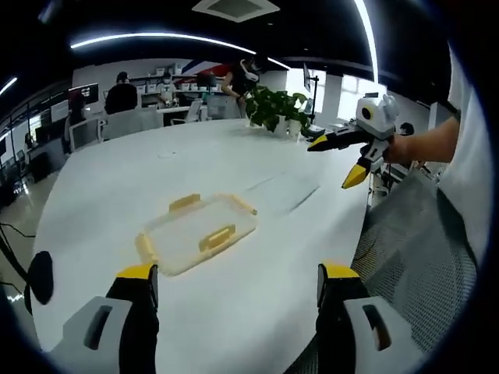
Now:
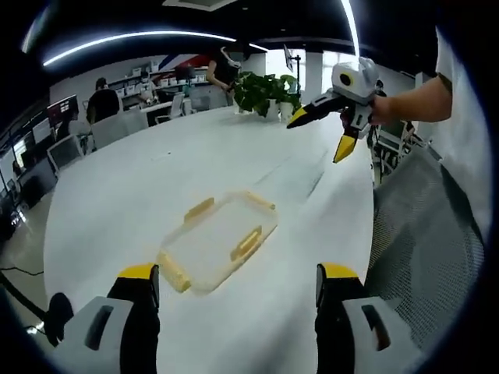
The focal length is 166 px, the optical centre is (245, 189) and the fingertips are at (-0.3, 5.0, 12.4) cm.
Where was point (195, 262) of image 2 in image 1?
[169, 246]
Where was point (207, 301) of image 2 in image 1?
[169, 282]
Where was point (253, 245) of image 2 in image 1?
[224, 241]
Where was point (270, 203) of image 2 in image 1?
[252, 209]
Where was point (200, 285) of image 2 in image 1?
[167, 267]
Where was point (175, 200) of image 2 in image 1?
[168, 193]
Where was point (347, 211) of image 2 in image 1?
[331, 226]
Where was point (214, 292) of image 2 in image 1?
[178, 276]
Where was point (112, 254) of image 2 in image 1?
[100, 229]
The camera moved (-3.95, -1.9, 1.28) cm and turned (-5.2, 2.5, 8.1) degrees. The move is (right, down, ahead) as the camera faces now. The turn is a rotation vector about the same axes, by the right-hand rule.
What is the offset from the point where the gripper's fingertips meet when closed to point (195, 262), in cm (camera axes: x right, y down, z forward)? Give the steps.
In image 1: (169, 246)
Lens distortion: too large to triangulate
Estimated depth ≈ 20.2 cm
Right of the camera ≈ -6.7 cm
Down from the camera ≈ 9.9 cm
From the fingertips = (right, down, depth) − fingertips = (-6.7, 9.9, 20.2) − (-0.3, 5.0, 12.4) = (-6.4, 4.9, 7.8) cm
Between the fingers? no
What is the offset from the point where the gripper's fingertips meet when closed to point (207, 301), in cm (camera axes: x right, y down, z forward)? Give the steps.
In image 1: (169, 282)
Lens distortion: too large to triangulate
Estimated depth ≈ 15.8 cm
Right of the camera ≈ -4.5 cm
Down from the camera ≈ 13.1 cm
From the fingertips = (right, down, depth) − fingertips = (-4.5, 13.1, 15.8) − (-0.3, 5.0, 12.4) = (-4.2, 8.1, 3.4) cm
Between the fingers? no
